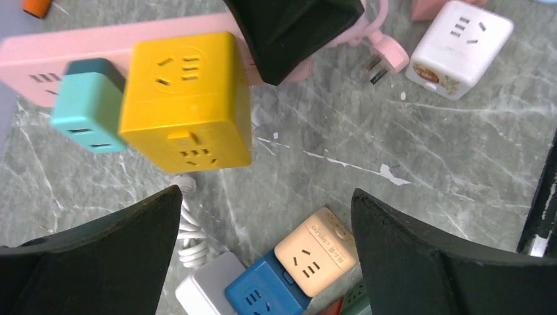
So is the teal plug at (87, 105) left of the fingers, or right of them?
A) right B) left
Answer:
B
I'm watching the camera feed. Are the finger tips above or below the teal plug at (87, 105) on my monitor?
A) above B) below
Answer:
B
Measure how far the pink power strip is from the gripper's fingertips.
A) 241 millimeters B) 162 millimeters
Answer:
B
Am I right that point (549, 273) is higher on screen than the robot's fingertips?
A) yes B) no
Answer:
B
